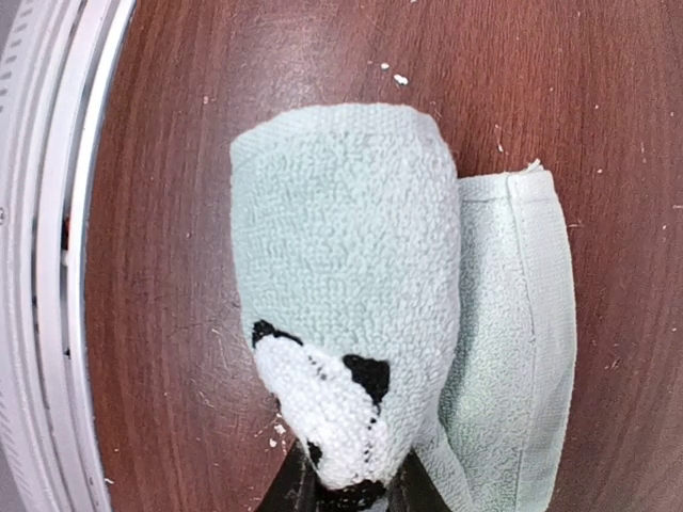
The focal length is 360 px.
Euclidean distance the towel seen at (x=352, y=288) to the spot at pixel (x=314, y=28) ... 9.6 centimeters
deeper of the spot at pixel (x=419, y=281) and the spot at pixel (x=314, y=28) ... the spot at pixel (x=314, y=28)
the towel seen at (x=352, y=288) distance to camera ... 7.0 centimeters
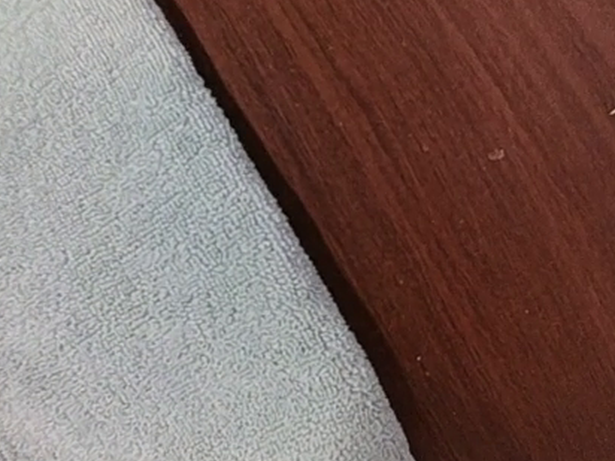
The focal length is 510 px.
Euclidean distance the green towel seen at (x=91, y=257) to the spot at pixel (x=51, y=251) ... 1.4 centimeters
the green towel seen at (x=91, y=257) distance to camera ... 13.8 centimeters
